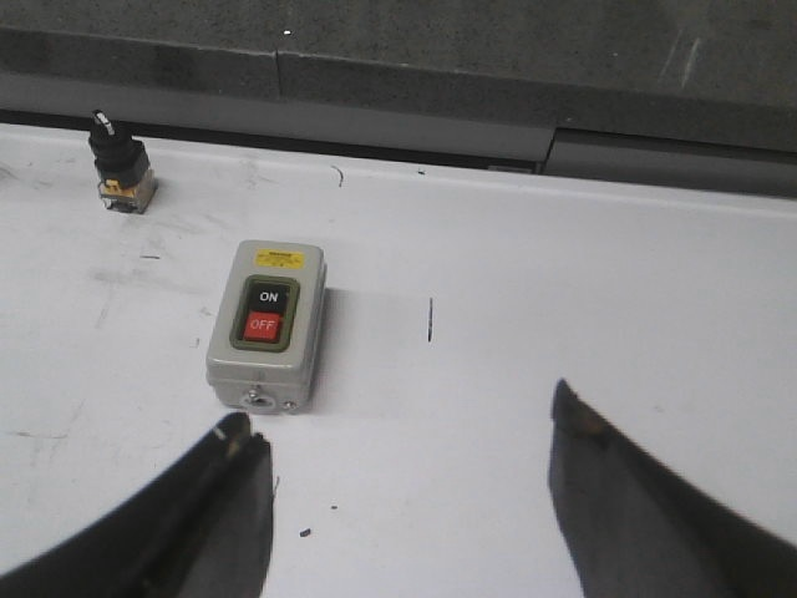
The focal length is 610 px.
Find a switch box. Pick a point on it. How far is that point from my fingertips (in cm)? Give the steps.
Where the fingertips would meet: pixel (410, 452), depth ≈ 11.7 cm
Switch box: pixel (264, 341), depth ≈ 34.4 cm
Forward = object depth − fingertip depth = 34.4 − 11.7 = 22.7 cm
Right of the fingertips ≈ -7.6 cm
Down from the fingertips ≈ 0.0 cm
Straight-line distance = √(forward² + right² + down²) = √(22.7² + (-7.6)² + 0.0²) = 23.9 cm
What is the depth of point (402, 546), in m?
0.332
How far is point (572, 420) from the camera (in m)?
0.102
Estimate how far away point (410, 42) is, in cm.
47.4
